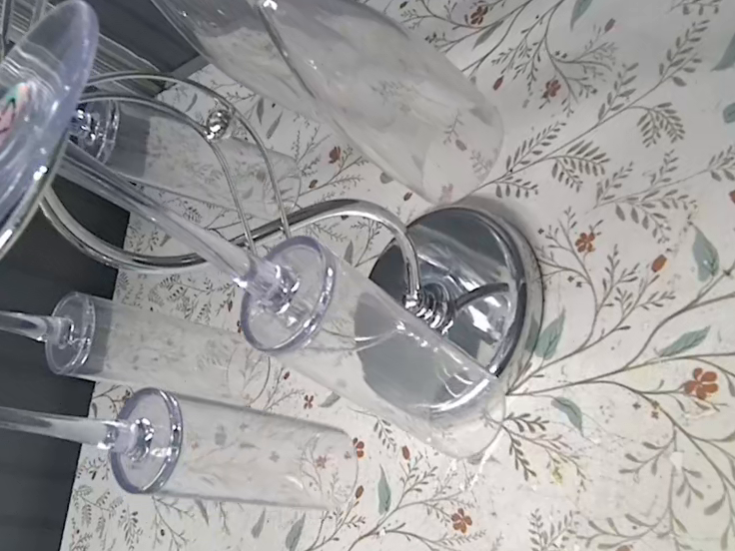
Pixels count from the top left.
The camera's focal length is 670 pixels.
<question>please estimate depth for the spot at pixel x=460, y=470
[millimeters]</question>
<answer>439 mm</answer>
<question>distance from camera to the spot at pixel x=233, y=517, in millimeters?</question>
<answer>575 mm</answer>
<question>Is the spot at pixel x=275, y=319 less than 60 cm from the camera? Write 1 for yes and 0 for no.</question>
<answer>1</answer>
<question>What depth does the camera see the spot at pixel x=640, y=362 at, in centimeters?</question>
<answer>38.3 cm</answer>
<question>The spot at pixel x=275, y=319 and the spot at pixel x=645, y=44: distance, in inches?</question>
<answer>12.7 in</answer>
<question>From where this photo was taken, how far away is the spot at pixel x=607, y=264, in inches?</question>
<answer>16.2 in</answer>
